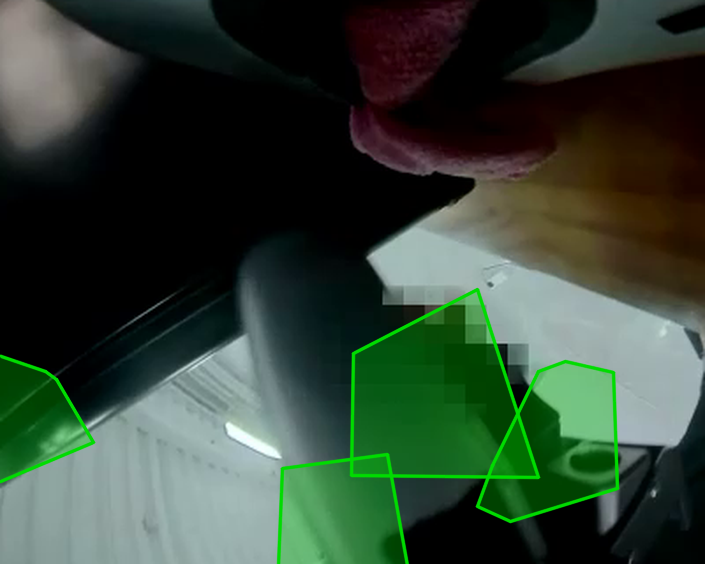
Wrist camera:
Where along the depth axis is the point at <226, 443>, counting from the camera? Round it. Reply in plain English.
Judging by eye, the point at <226, 443> is 3.3 metres from the camera.
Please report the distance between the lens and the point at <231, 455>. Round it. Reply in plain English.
From the lens, the point at <231, 455> is about 3.1 metres away.
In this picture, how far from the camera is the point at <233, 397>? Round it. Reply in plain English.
The distance from the camera to the point at <233, 397> comes out to 4.0 metres.
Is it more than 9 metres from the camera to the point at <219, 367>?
no
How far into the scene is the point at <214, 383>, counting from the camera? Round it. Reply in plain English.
The depth of the point at <214, 383> is 3.7 metres.
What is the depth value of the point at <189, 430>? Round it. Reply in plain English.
The distance between the lens and the point at <189, 430> is 2.8 metres.
